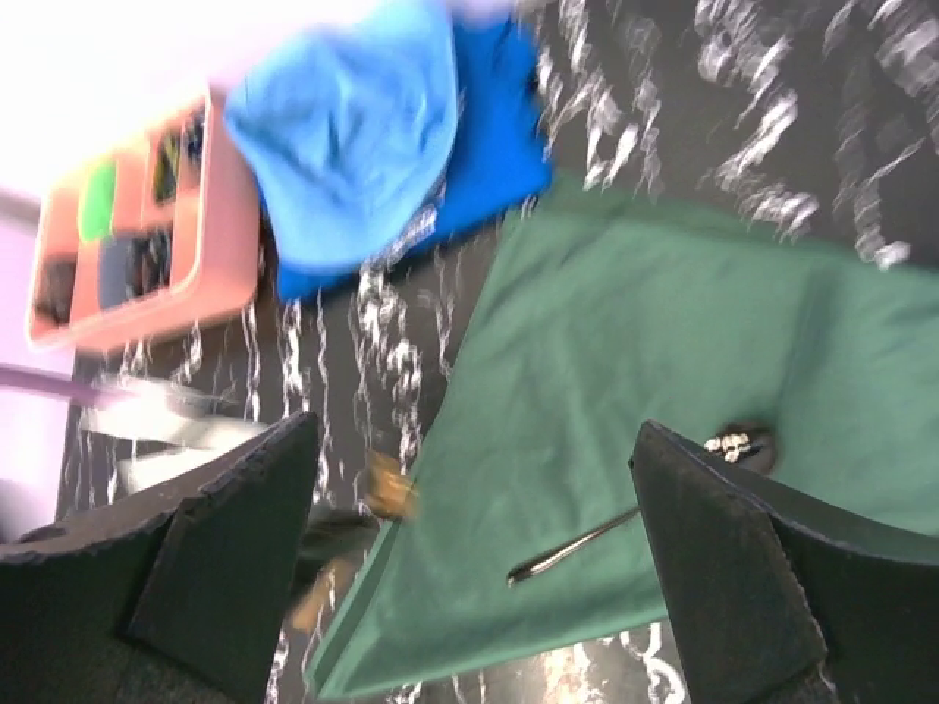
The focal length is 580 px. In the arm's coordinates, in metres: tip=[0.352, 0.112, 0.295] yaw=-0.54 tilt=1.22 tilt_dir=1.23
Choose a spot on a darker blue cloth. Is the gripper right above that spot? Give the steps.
Darker blue cloth: at (496, 167)
Spot straight below the gripper: (671, 493)
Error right in the image: about -0.107 m
Error up in the image: about 0.266 m
Image right, in the arm's axes = (cos(yaw), sin(yaw)) = (cos(-0.54), sin(-0.54)) = (0.858, -0.514)
Image up, in the arm's axes = (-sin(yaw), cos(yaw)) = (0.514, 0.858)
Move = error right * image right + error up * image up = -0.107 * (0.858, -0.514) + 0.266 * (0.514, 0.858) = (0.045, 0.283) m
New position = tip + move = (0.352, 0.112) + (0.045, 0.283) = (0.397, 0.395) m
Length of the move = sqrt(0.045^2 + 0.283^2) = 0.287 m
Lined up (within 0.02 m)? 0.287 >= 0.02, so no
